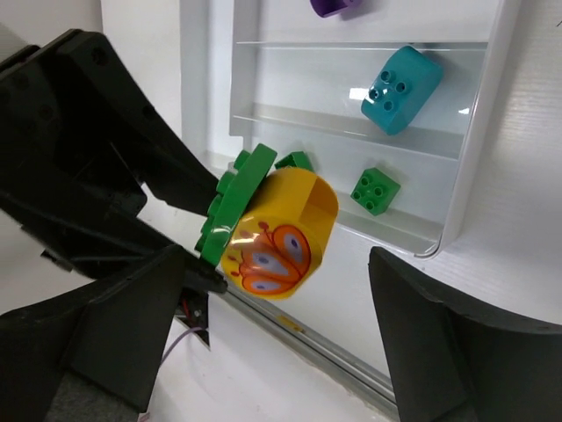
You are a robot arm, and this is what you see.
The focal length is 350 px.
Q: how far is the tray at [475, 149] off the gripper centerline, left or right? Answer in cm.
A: right 14.5
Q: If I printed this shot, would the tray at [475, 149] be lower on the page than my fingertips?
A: no
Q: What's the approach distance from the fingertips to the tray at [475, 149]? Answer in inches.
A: 4.7
